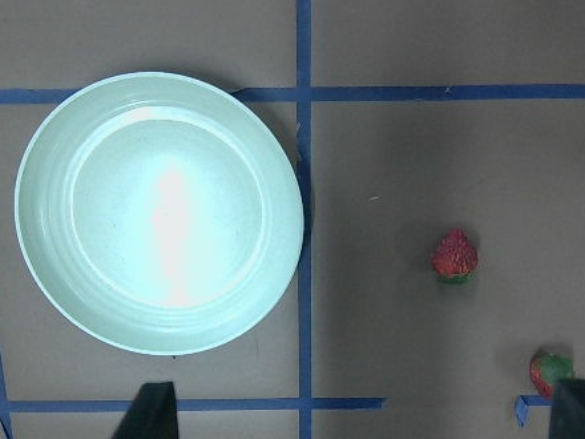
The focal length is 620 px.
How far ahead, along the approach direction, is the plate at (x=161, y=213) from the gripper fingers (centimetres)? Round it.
29cm.
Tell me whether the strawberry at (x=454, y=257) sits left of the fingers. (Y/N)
N.
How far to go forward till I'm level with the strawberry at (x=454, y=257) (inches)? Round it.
11in.
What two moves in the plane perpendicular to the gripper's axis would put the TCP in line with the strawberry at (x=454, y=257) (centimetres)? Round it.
8cm to the right; 3cm down.
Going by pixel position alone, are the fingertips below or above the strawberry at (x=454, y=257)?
Below.
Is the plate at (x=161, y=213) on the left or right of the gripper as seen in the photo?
Left.
